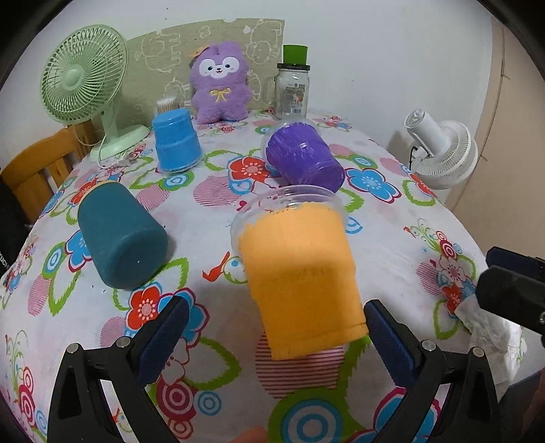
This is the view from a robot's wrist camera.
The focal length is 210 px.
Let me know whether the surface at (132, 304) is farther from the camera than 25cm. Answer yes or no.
no

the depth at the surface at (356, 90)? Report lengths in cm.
50.0

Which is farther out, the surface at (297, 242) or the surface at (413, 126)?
surface at (413, 126)

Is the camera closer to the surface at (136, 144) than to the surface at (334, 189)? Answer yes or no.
no

